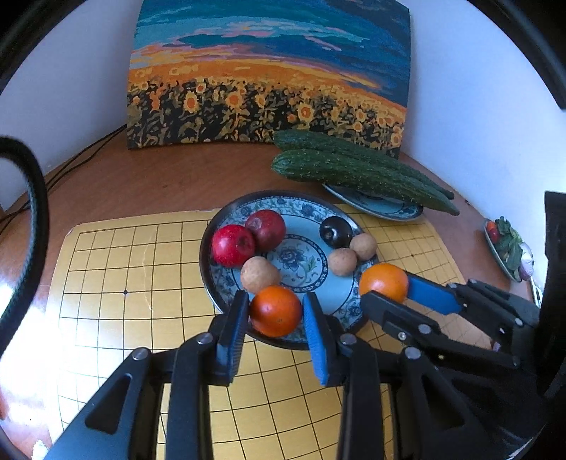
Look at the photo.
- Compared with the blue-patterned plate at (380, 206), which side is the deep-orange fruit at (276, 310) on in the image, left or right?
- left
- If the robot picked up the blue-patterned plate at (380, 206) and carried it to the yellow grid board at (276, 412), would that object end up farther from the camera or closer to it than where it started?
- closer
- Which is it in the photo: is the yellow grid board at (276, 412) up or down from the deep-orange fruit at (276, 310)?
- down
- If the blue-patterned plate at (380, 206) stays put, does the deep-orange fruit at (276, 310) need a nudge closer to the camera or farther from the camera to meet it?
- farther
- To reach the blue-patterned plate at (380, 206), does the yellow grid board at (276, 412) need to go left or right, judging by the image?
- right
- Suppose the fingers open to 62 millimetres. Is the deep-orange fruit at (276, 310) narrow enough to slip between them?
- yes
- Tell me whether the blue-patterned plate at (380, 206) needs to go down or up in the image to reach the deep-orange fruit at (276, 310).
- down
